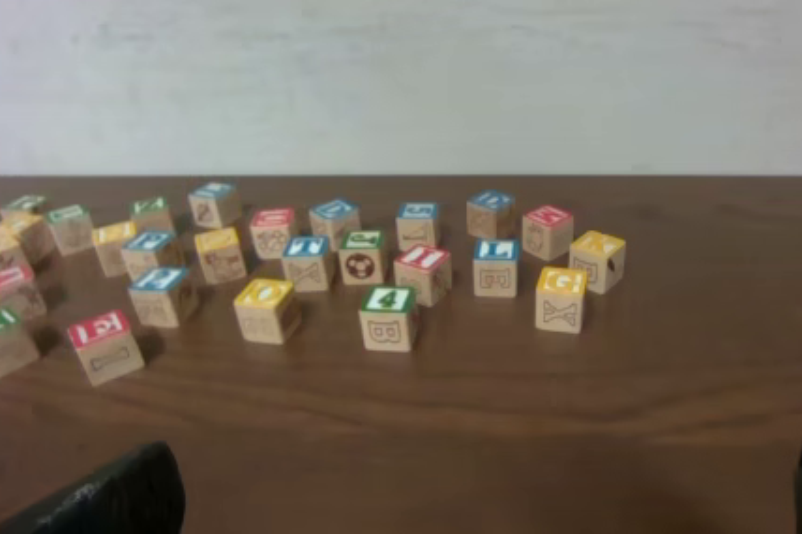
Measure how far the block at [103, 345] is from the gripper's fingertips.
341 mm away.
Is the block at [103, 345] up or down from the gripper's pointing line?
Go down.
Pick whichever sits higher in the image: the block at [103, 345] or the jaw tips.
The block at [103, 345] is higher in the image.
